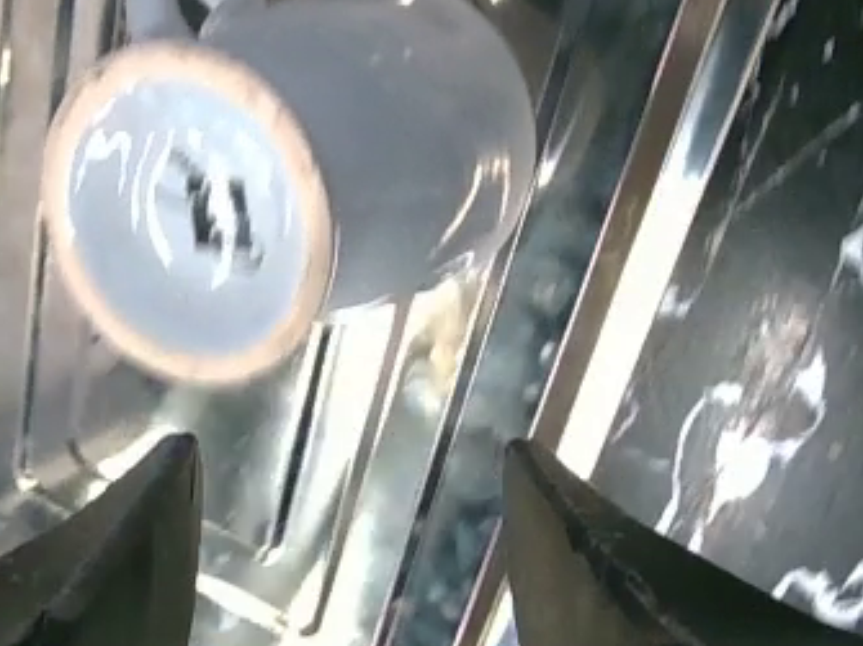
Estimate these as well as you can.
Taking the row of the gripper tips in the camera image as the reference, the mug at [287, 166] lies above it.
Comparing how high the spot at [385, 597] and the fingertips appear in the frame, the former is lower.
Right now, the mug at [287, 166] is 56 millimetres from the gripper tips.
